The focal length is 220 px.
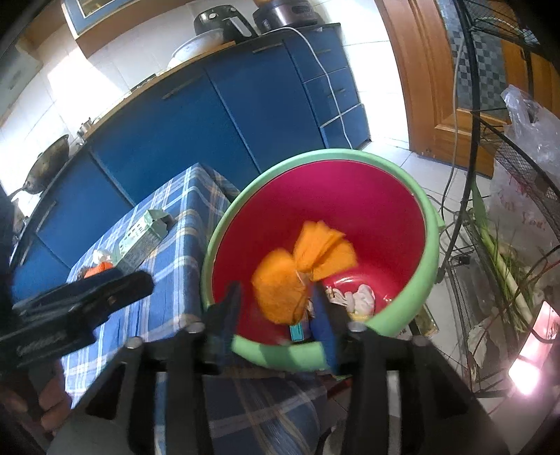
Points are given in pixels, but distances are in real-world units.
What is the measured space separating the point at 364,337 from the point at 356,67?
4.159 ft

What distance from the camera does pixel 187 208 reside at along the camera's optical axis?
265 mm

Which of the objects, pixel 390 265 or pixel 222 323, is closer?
pixel 222 323

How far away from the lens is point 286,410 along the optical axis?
6.17 inches

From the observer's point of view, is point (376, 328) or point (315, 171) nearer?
point (376, 328)

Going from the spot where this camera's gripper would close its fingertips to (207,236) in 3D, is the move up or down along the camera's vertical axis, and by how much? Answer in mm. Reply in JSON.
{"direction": "up", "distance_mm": 31}

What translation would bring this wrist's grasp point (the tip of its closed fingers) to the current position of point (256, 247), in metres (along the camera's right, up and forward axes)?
(-0.032, 0.014, 0.173)

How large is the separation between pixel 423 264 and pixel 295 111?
89.4 centimetres

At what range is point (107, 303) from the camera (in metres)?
0.091

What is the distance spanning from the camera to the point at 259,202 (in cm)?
29.0

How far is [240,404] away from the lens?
0.430 feet

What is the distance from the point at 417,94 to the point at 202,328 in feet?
3.633

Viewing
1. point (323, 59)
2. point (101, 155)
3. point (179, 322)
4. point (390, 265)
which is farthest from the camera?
point (323, 59)

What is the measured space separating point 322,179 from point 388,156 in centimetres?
101.0

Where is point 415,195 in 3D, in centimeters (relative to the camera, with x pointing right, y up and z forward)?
(12.4, 3.2, 16.3)

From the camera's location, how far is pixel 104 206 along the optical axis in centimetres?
54.2

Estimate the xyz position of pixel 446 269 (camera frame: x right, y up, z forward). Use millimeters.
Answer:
(497, -112, 484)

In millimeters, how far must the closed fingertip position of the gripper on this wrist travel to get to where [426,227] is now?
118

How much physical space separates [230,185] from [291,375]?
0.375 meters

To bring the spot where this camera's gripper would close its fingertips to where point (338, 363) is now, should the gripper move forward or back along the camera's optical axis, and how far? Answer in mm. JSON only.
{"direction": "back", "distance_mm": 65}

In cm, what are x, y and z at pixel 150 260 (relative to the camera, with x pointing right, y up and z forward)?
(-15.2, -3.4, 22.4)

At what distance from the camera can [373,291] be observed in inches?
13.38

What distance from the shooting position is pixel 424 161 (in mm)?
897

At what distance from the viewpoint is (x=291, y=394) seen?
182 mm

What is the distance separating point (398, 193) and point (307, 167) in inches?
4.83

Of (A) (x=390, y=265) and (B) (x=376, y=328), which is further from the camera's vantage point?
(A) (x=390, y=265)

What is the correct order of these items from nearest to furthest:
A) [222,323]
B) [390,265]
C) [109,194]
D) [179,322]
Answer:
[222,323] → [179,322] → [390,265] → [109,194]
